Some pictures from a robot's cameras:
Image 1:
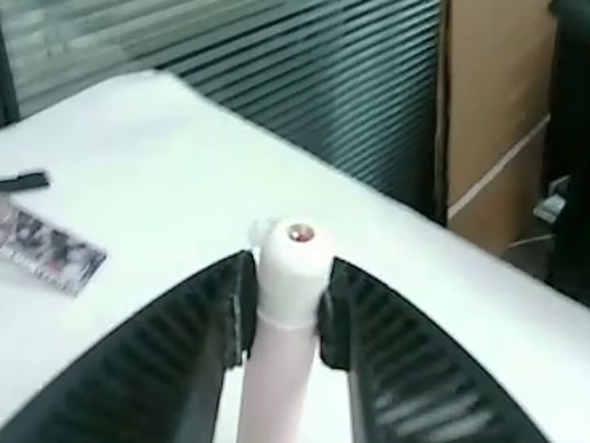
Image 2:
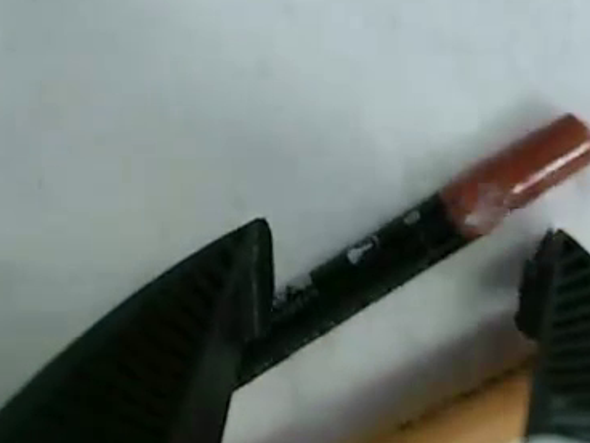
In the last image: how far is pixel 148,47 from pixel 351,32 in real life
1.7 inches

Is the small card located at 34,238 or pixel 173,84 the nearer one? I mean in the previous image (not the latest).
The small card located at 34,238

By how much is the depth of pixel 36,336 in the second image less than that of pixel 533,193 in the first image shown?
59.3 inches

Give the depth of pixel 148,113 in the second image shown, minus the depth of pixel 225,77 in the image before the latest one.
-33.6 inches

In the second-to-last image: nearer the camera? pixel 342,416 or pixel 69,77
Pixel 342,416

